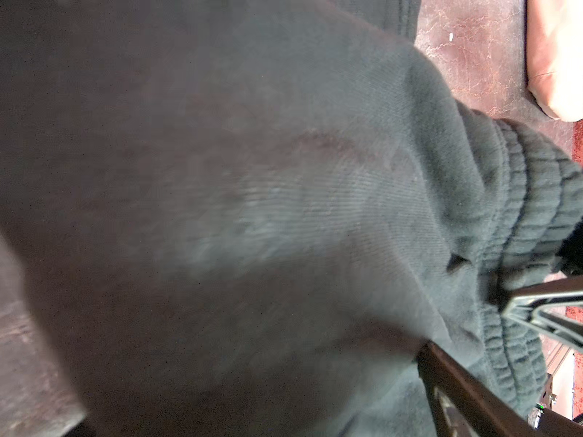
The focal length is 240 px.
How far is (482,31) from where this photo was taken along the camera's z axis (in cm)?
24.4

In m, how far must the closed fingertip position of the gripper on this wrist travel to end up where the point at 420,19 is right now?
0.241

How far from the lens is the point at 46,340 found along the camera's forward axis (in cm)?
8.9

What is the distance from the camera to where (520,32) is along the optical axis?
11.63 inches

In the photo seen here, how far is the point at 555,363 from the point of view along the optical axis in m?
0.444

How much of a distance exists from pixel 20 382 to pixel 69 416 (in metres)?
0.020

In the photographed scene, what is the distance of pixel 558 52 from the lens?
0.919ft

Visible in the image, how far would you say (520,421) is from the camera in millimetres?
58

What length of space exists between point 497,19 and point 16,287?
426 mm

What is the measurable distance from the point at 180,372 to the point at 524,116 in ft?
1.479

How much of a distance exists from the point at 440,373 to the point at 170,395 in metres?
0.087

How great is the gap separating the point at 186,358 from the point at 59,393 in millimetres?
54

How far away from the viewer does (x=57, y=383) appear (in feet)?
0.300

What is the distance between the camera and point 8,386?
0.280ft

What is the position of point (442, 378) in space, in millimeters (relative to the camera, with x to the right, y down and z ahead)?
(50, 49, 79)

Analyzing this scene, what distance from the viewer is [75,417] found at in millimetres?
95

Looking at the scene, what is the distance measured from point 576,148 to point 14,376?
79.8cm

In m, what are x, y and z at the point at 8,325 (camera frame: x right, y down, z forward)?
(-0.093, 0.033, 0.085)

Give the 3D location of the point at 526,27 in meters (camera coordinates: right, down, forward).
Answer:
(0.299, -0.226, 0.299)
